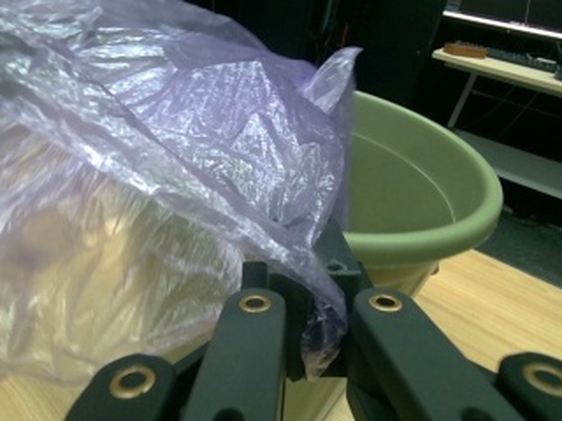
The spot at pixel [501, 153] is how far from the camera in centimeters? Answer: 184.9 cm
Checking: how far is the spot at pixel [471, 334] from my camera right now in centimeters? Answer: 38.3 cm
Depth to the spot at pixel [62, 349], please. Give it in centimeters. Answer: 12.7 cm
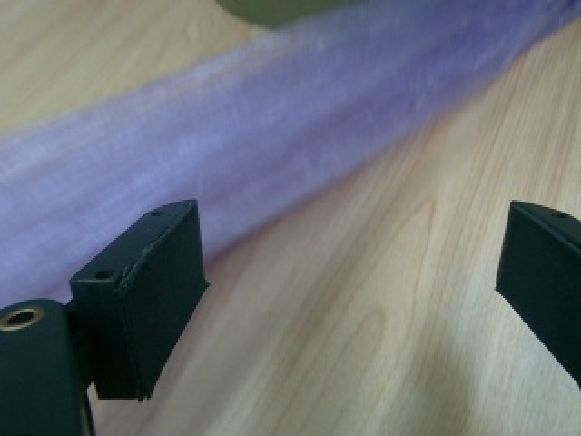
The spot at pixel [173, 177] is how far from the camera in centimeters? Answer: 16.9 cm
Checking: how far is the spot at pixel [545, 251] from my camera right now in centimeters? Answer: 7.4 cm
Depth to the spot at pixel [171, 131], please. Give it in centimeters. Answer: 18.3 cm
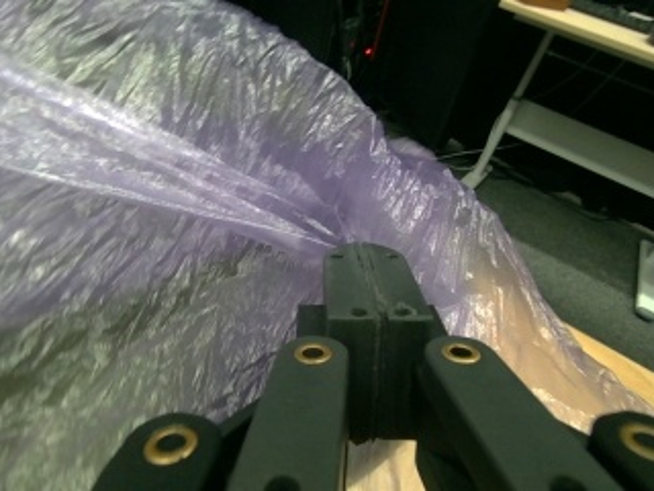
The spot at pixel [366, 54] is how far from the camera in centimeters? Answer: 198.6 cm
Checking: how far is the spot at pixel [464, 80] from my camera right now in centimeters? Answer: 157.7 cm
Depth to the spot at pixel [583, 295], please. Give it in centimeters. Answer: 153.5 cm
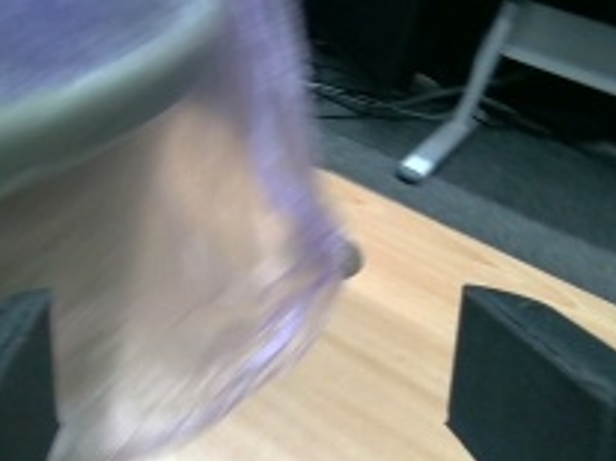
The spot at pixel [456, 105] is how far from the camera in centimeters? Answer: 207.0 cm
Checking: how far is the spot at pixel [376, 93] from my camera right now in centimeters? Answer: 203.4 cm
Depth to the spot at pixel [578, 25], please. Give it in centimeters. Answer: 183.2 cm
